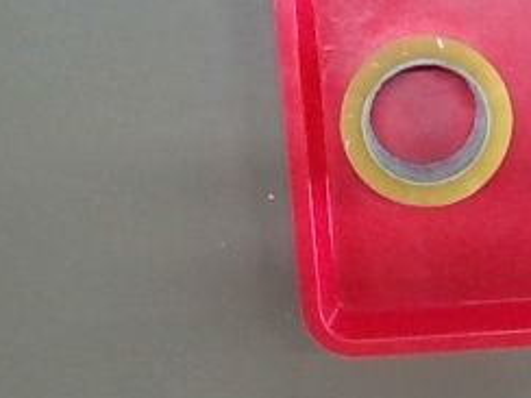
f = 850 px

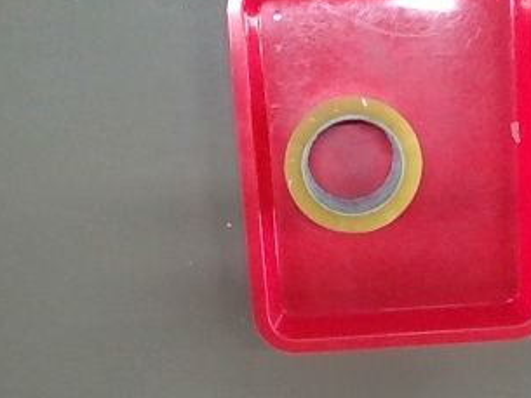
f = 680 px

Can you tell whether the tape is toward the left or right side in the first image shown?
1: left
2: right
2
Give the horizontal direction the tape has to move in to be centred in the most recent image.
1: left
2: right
1
